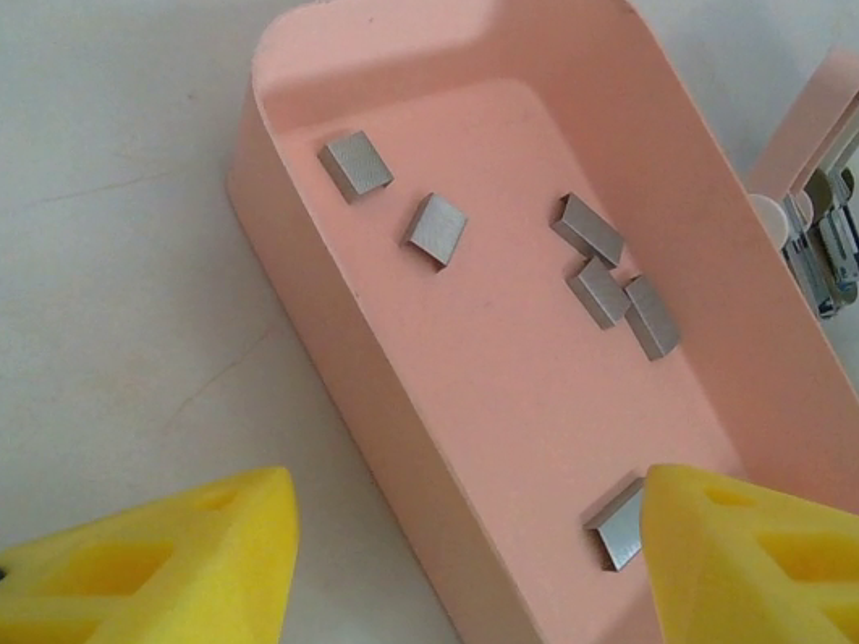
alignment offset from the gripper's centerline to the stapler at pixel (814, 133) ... 12.0 cm right / 1.7 cm up
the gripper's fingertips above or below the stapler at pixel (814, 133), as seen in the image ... below
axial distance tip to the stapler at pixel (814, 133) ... 14.7 cm
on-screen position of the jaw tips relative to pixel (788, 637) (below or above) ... above
